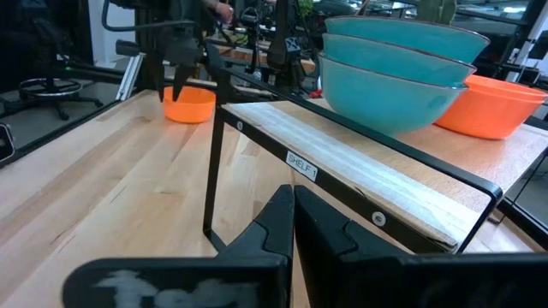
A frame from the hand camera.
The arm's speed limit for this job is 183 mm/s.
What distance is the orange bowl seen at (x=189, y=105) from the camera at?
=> 0.551 metres
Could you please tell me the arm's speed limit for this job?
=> The arm's speed limit is 183 mm/s.
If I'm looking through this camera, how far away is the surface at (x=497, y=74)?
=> 3.741 metres
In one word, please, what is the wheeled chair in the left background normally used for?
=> Sitting
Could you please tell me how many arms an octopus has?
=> Eight arms
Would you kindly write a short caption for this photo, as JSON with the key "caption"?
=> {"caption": "Stacked bowls and a small shelf on a wooden table in a robotics workspace"}
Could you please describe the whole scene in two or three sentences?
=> A light wooden table holds a low black-framed shelf with a wooden top, with stacks of teal and orange bowls on the right. Another orange bowl sits farther back on the left beneath a black robotic arm. The camera's own black gripper is visible at the bottom, and the background is a cluttered workspace.
